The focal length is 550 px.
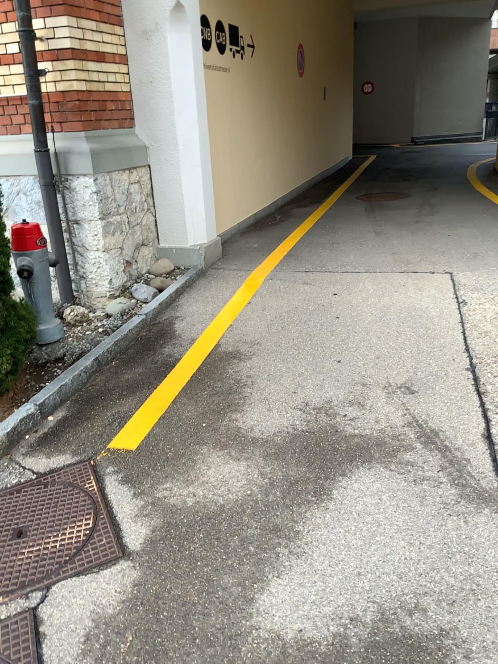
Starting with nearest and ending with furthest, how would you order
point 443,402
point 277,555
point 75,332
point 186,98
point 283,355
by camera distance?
point 277,555
point 443,402
point 283,355
point 75,332
point 186,98

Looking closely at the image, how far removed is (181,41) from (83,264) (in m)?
2.02

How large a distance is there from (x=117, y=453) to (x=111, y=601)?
880mm

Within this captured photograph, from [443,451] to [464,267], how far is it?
2.68 meters

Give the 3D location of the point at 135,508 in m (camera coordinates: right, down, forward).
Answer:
(-0.47, 0.76, 2.29)

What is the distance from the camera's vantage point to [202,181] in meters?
4.98

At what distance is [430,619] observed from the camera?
67.5 inches

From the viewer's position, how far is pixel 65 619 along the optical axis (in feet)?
5.98

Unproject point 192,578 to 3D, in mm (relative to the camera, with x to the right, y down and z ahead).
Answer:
(-197, 891, 1934)

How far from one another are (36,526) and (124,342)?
169 centimetres

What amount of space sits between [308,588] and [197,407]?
4.34 ft

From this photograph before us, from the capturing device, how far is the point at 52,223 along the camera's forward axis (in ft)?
14.1

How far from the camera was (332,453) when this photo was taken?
252cm

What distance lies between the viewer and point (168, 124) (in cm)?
476

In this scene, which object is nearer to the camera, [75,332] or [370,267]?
[75,332]

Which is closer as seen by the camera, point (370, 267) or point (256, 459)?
point (256, 459)

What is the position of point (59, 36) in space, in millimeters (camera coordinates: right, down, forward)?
(-1376, -2108, 4023)

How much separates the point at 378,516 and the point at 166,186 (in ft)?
12.1

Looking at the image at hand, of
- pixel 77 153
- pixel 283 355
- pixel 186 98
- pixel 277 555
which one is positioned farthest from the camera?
pixel 186 98

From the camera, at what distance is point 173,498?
7.64 feet

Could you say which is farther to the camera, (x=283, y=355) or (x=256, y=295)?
(x=256, y=295)

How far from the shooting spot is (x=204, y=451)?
262 cm

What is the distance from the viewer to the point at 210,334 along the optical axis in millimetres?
3854
